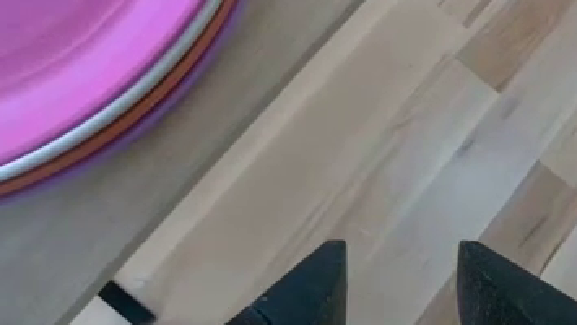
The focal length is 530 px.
What is the depth value of the point at (x=273, y=80)?
A: 0.77m
B: 0.37m
C: 0.18m

C

Between the point at (x=553, y=0) and the point at (x=31, y=322), which is at greater depth?
A: the point at (x=31, y=322)
B: the point at (x=553, y=0)

B

Distance, the point at (x=537, y=147) to the point at (x=31, y=322)?
A: 0.29m
B: 0.45m

A

From this vantage point, how far off is the point at (x=34, y=5)?
A: 0.15m
B: 0.02m
C: 0.04m
D: 0.08m

A

For this image, determine the depth of the point at (x=340, y=67).
A: 0.68m
B: 1.39m
C: 0.33m
D: 0.16m

C

If I'm looking through this camera, how far away is the point at (x=160, y=51)?
A: 0.13m
B: 0.23m
C: 0.08m

A

what is distance of the point at (x=537, y=147) to the camera
A: 0.20m
B: 0.12m
C: 0.32m

C

